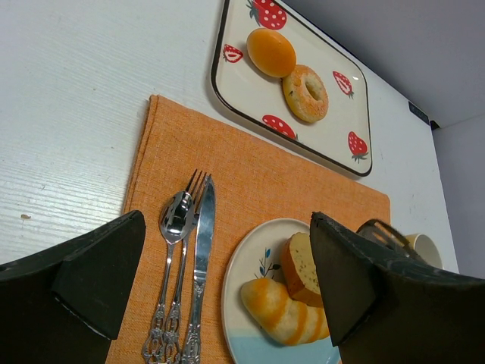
**Question:** Should the cutlery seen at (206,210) go down or up in the frame in order to reach the orange bun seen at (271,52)?
(A) up
(B) down
**Answer:** (A) up

**Question:** Compared to the cutlery, does the cup lie to the left or the right in this wrist-camera image?
(A) left
(B) right
**Answer:** (B) right

**Question:** Is the plate seen at (255,259) to the right of the cup or to the left of it, in the image?
(A) left
(B) right
**Answer:** (A) left

**Question:** In this image, would the cup be right or left of the orange bun?
(A) right
(B) left
**Answer:** (A) right

**Question:** In the image, going from the cup to the orange bun, is the direction up or down?
(A) up
(B) down
**Answer:** (A) up

**Question:** What vertical direction in the picture is the plate seen at (255,259) from the orange bun, up or down?
(A) up
(B) down
**Answer:** (B) down

